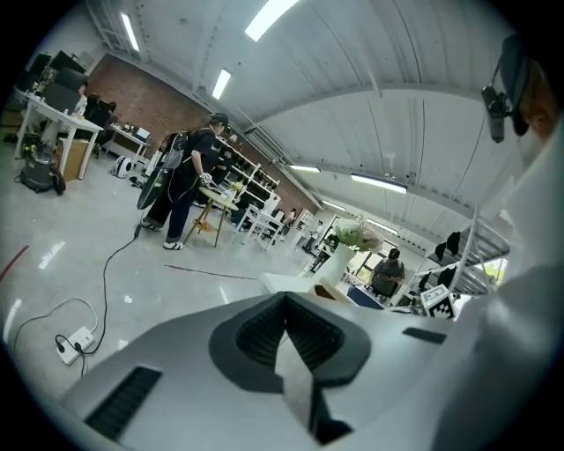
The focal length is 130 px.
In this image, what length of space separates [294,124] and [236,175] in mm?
2206

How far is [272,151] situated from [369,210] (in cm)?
379.6

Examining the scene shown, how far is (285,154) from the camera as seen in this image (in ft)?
13.36

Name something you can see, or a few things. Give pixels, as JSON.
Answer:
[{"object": "floor", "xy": [85, 265]}]

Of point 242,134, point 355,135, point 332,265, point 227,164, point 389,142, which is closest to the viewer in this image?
point 332,265

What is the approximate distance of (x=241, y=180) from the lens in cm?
391.6

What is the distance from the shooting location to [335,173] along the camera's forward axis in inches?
128.73

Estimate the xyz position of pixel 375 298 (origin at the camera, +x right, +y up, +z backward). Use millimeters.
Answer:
(1546, -1195, -1781)

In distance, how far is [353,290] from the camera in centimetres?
178.0

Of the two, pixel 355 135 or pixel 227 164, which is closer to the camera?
pixel 355 135

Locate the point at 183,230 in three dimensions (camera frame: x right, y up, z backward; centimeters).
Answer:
(-148.8, -6.2, -173.9)

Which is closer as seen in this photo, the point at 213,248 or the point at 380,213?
the point at 213,248

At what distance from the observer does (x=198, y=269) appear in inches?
49.92

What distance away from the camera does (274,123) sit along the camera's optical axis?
2.92 meters

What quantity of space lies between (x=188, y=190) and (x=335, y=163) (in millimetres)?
3378

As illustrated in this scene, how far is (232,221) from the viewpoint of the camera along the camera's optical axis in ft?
12.03

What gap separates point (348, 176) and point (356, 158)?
59.7cm

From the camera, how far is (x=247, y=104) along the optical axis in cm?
258.4
